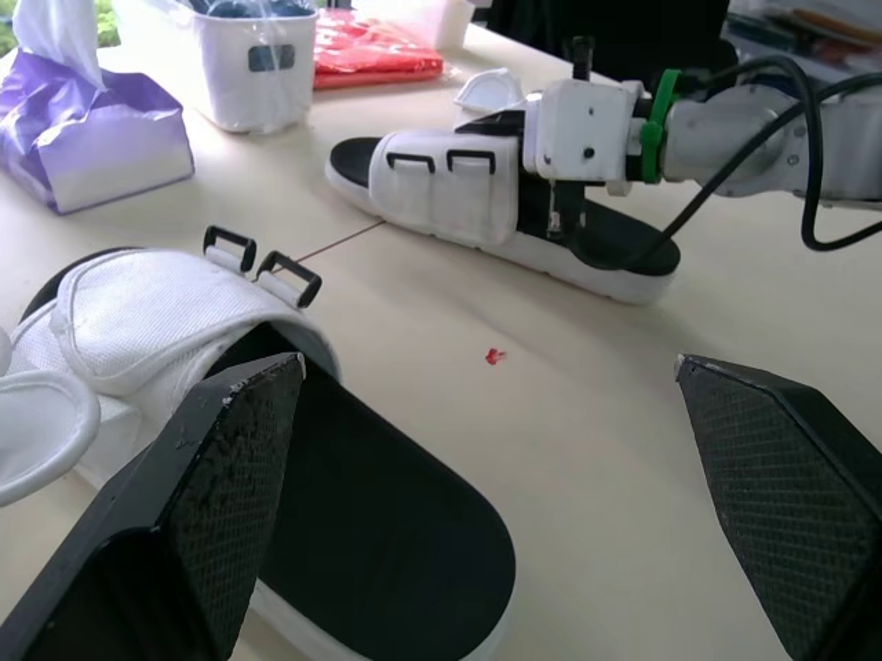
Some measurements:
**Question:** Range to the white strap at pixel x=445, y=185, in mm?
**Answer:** 338

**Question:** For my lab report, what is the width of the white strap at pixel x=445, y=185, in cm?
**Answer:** 6.6

